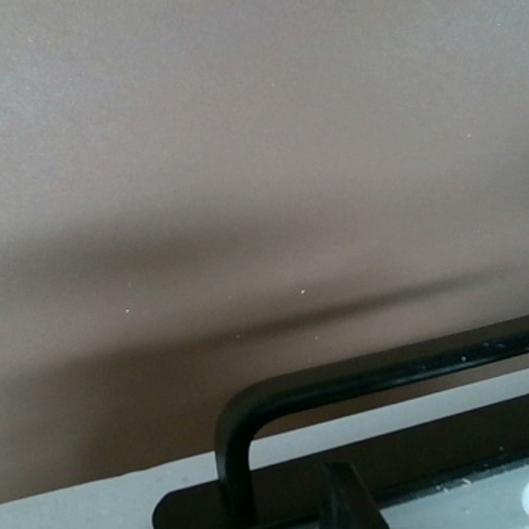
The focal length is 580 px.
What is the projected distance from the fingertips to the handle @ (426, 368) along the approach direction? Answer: About 2.0 centimeters along the axis.
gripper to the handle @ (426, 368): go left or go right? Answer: Right, as far as I can tell.
